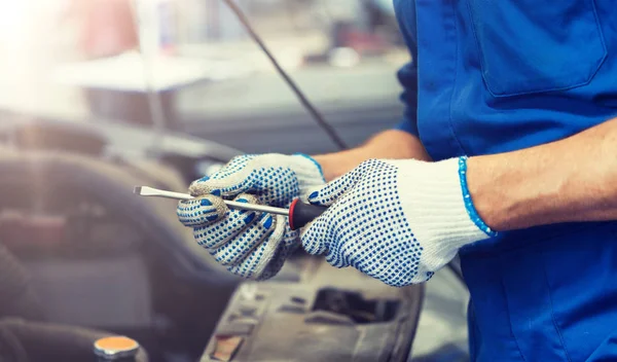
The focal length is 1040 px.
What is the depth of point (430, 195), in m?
0.981
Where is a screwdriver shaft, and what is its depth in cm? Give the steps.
Pixel: (188, 196)
Edges: (133, 190), (287, 213)
Span in the image = √((287 − 133)² + (213 − 190)²) = 156 px
Physical span ≈ 16.2 cm
Depth = focal length × physical span / span in the image = 1040 × 16.2 / 156 = 108.0 cm
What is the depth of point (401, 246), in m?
0.994
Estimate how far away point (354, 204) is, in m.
1.007
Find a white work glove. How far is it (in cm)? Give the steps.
Pixel: (396, 219)
Edges: (303, 231), (474, 209)
Span in the image = √((474 − 303)² + (231 − 209)²) = 172 px
Physical span ≈ 16.5 cm
Depth = focal length × physical span / span in the image = 1040 × 16.5 / 172 = 99.8 cm
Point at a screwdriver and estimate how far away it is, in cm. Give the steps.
Pixel: (293, 211)
Edges: (133, 190), (322, 213)
Span in the image = √((322 − 133)² + (213 − 190)²) = 190 px
Physical span ≈ 19.5 cm
Depth = focal length × physical span / span in the image = 1040 × 19.5 / 190 = 106.7 cm
